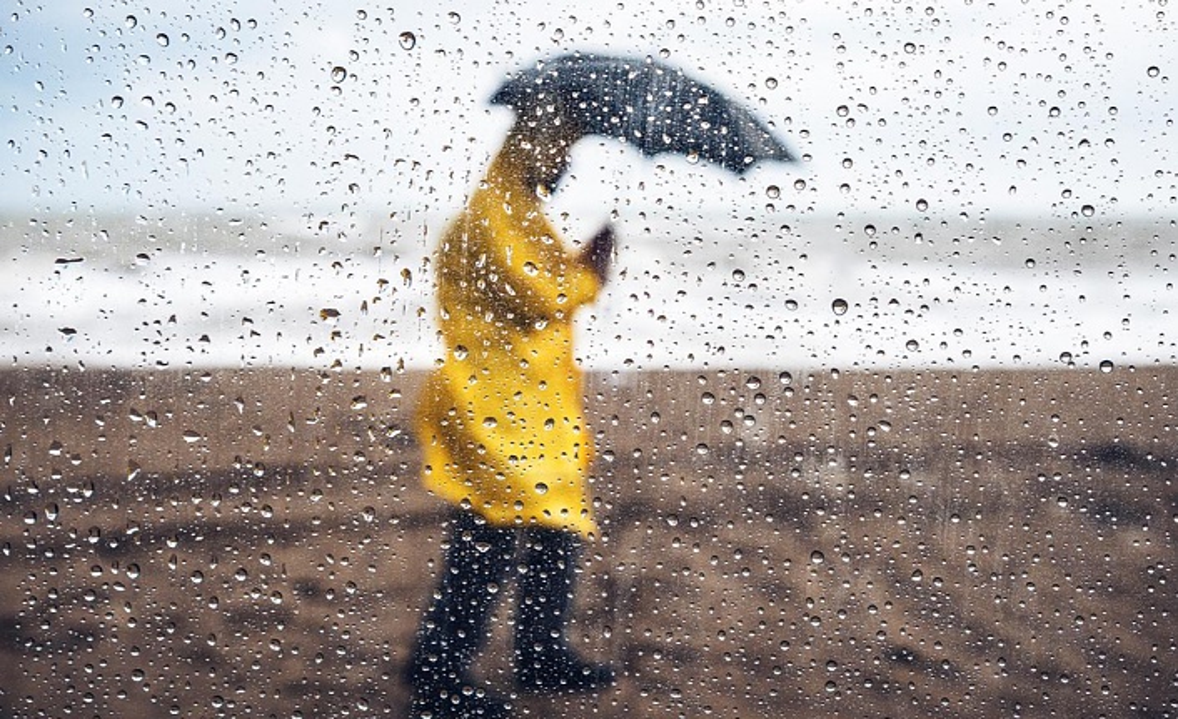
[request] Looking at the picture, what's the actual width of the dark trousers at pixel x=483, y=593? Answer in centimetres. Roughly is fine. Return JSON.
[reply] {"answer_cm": 43}
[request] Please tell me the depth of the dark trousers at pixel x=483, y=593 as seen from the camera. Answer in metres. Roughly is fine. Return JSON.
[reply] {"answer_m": 3.40}
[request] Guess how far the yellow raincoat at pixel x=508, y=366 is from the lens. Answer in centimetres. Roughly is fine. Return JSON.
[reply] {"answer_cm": 336}
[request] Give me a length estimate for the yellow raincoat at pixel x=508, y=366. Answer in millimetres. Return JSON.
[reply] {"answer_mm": 1043}
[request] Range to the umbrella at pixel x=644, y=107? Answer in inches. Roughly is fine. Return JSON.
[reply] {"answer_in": 131}
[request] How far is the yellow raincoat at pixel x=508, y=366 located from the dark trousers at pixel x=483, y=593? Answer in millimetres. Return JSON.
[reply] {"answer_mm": 652}
